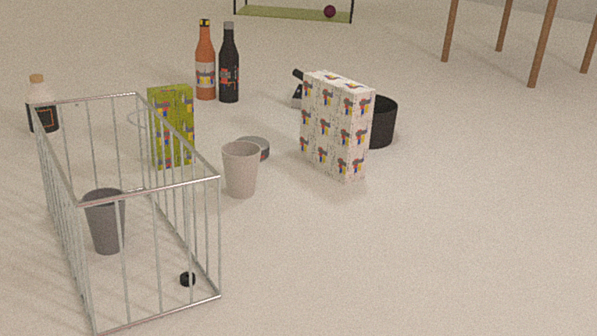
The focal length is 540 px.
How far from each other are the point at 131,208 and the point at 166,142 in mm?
187

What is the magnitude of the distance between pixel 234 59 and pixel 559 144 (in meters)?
0.92

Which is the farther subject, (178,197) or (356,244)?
(178,197)

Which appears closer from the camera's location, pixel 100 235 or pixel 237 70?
pixel 100 235

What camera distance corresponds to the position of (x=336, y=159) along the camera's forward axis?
1.16m

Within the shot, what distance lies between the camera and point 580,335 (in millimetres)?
780

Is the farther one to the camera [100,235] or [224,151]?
[224,151]

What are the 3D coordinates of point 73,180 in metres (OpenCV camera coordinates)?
(-0.471, 0.025, 1.108)

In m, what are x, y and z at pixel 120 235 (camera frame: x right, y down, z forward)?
(-0.224, 0.085, 0.669)

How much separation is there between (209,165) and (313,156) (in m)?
0.51

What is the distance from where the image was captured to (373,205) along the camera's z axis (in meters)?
1.08

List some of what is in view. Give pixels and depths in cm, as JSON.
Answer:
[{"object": "bottle", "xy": [205, 64], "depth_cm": 154.7}, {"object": "cup", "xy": [105, 220], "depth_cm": 84.6}]

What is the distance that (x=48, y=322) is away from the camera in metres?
0.74

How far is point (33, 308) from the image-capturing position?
76.1 centimetres

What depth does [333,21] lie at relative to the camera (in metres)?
2.79

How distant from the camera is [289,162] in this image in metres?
1.24

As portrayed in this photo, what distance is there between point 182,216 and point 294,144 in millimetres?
422

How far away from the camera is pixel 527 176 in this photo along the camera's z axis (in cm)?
124.8
